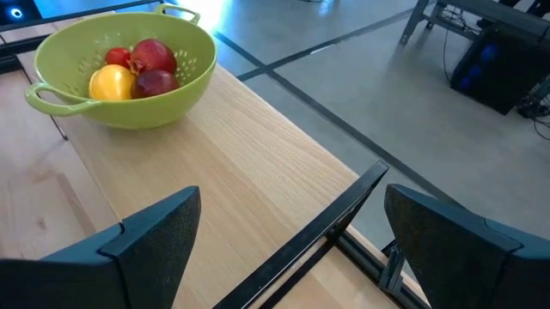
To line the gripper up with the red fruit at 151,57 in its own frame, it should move 13.4 centimetres to the left and 4.8 centimetres up.
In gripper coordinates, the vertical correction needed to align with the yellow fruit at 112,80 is 2.8 centimetres up.
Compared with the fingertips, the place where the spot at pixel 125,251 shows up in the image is lower.
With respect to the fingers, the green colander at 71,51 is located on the left.
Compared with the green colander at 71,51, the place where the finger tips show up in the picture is lower.
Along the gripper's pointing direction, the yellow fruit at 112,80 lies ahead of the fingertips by 17.4 centimetres.
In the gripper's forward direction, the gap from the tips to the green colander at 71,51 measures 18.8 centimetres.
